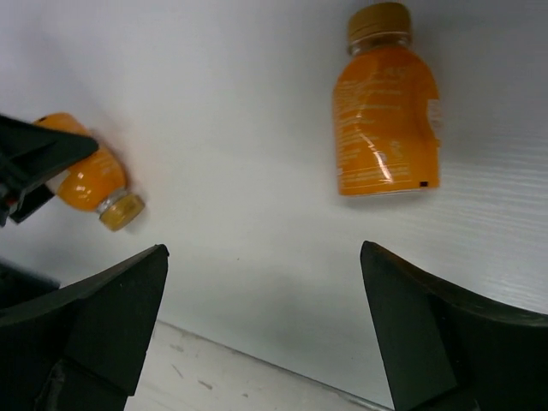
Prompt: From the camera's view, to sweep the orange-capped bottle located at (387,113) away from the gripper, do you sweep to the left? Return JSON.
Response: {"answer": "no"}

Prompt: In photo terms, if a rope tied to the orange-capped bottle located at (387,113) is pulled leftwards, does the orange-capped bottle located at (387,113) move away from the centre or toward the centre? Return JSON.
Response: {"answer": "toward the centre"}

